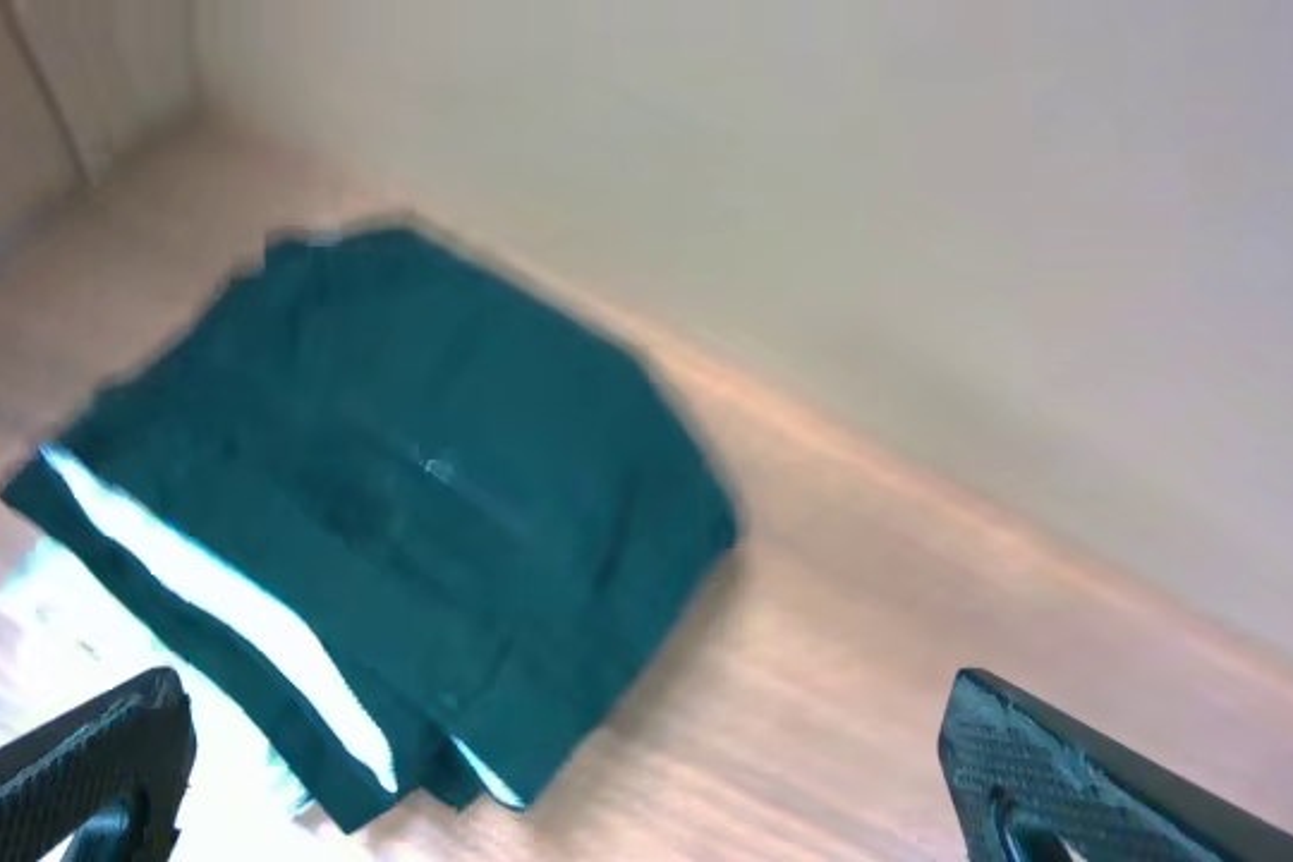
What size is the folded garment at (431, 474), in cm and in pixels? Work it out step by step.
Actual span ~ 25.9 cm
Edge pixels: (223, 689), (578, 323)
Apparent span = sqrt((578 - 223)**2 + (689 - 323)**2) = 510 px
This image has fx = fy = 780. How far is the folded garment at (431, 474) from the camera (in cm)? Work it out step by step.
Depth = focal length * actual span / apparent span = 780 * 25.9 / 510 = 39.6 cm
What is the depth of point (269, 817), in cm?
36.9
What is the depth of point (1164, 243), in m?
0.331
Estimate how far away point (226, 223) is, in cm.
53.4
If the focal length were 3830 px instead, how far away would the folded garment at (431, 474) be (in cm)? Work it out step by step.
Depth = focal length * actual span / apparent span = 3830 * 25.9 / 510 = 194.5 cm
